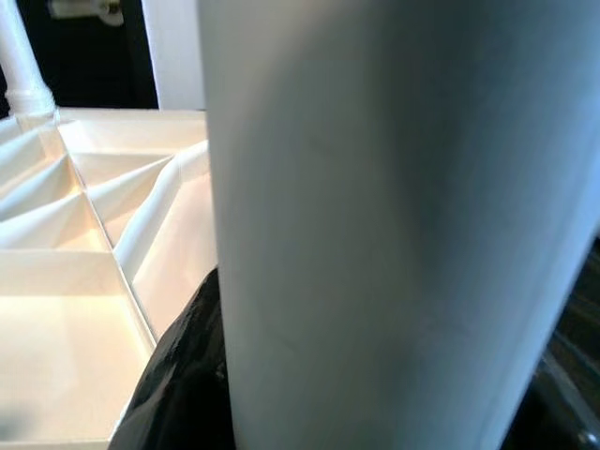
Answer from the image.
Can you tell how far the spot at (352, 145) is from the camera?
It's about 4.4 centimetres away.

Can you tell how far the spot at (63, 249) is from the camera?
It's about 22.5 centimetres away.

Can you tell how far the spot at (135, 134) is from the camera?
It's about 41.1 centimetres away.

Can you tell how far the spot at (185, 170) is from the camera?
It's about 34.8 centimetres away.

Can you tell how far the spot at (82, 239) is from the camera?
It's about 25.5 centimetres away.

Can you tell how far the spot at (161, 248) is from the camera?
It's about 24.0 centimetres away.

